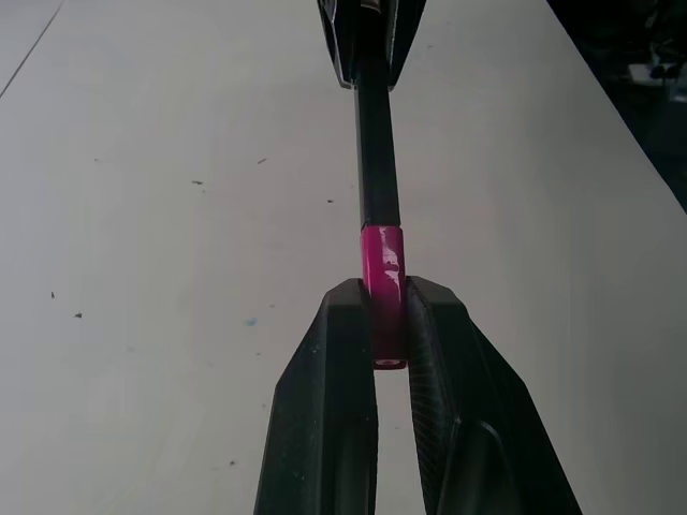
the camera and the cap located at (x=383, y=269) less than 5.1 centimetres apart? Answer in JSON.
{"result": false}
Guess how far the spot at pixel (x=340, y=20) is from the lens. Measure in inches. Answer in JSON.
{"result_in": 4.5}
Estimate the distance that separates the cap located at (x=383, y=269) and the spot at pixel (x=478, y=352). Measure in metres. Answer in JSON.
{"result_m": 0.033}
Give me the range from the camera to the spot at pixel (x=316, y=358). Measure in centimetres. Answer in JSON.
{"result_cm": 6.9}
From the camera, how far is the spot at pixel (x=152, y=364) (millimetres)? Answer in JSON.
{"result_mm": 159}
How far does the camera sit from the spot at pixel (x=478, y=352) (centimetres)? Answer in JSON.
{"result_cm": 6.9}
